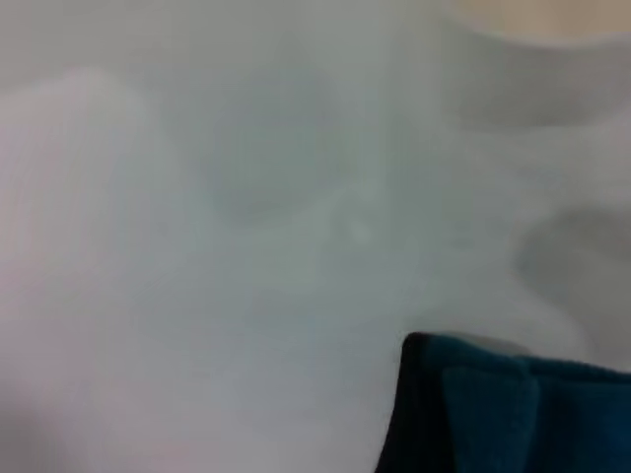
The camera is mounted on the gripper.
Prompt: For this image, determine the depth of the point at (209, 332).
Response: 22.6 centimetres

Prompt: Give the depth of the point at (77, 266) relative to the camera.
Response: 23.2 centimetres

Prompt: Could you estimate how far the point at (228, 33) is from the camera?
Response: 23.6 centimetres

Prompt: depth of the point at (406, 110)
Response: 23.0 centimetres

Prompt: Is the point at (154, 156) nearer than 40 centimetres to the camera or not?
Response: yes

